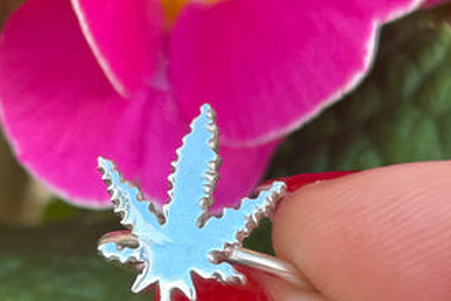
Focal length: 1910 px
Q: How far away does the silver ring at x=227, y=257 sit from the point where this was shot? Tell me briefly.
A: Somewhere near 14 cm.
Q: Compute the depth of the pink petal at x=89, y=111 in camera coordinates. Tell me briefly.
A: Close to 15 cm.
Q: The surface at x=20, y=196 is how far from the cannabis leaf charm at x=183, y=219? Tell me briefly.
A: Somewhere around 5 cm.
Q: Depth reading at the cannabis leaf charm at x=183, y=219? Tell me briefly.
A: About 14 cm from the camera.
